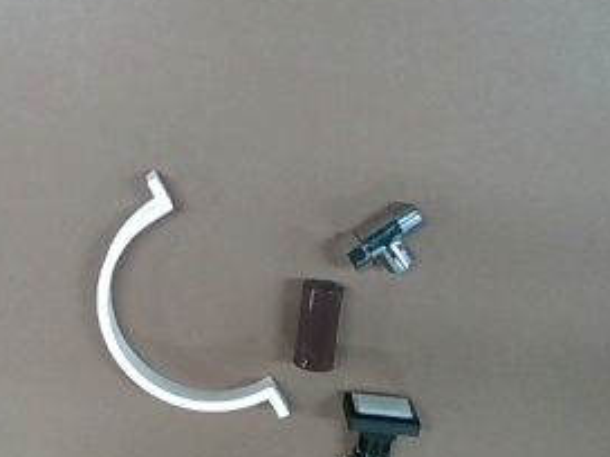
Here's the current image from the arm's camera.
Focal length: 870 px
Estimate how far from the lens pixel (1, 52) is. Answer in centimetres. 58.4
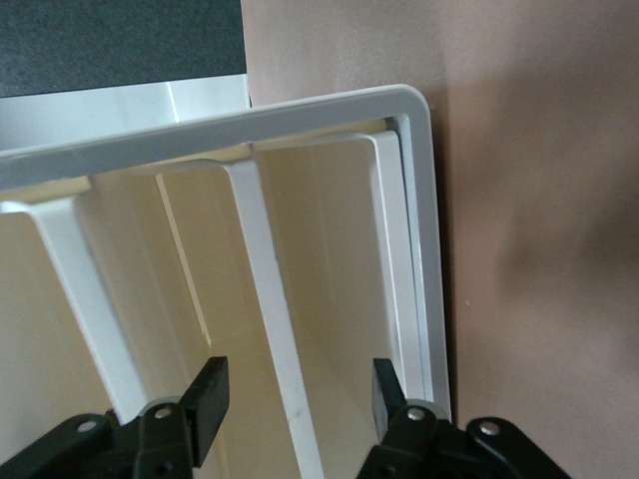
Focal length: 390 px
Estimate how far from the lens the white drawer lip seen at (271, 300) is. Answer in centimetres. 17.4
